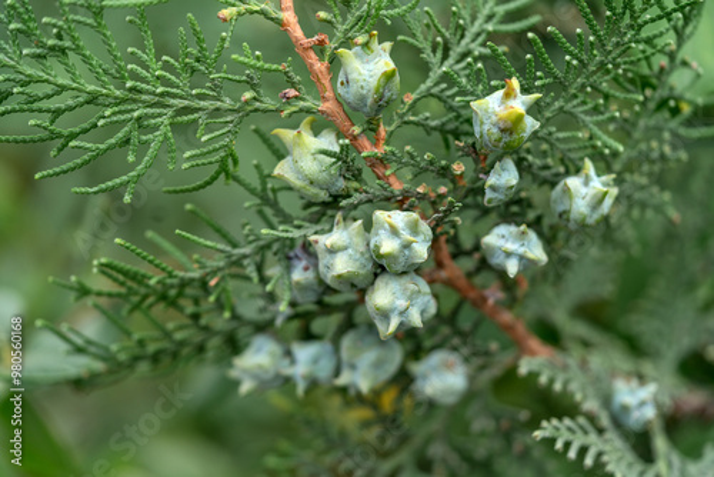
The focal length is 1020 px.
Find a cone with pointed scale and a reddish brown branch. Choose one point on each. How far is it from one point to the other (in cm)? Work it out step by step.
Cone with pointed scale: pixel (367, 76), depth ≈ 20.7 cm
Reddish brown branch: pixel (486, 303), depth ≈ 25.2 cm
Offset in the image plane ≈ 5.7 cm
Depth offset = 25.2 - 20.7 = 4.5 cm
Straight-line distance = √(offset in the image plane² + depth offset²) = √(5.7² + 4.5²) = 7.3 cm
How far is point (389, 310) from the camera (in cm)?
20.9
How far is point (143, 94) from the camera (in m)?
0.21
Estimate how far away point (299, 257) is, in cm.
23.0
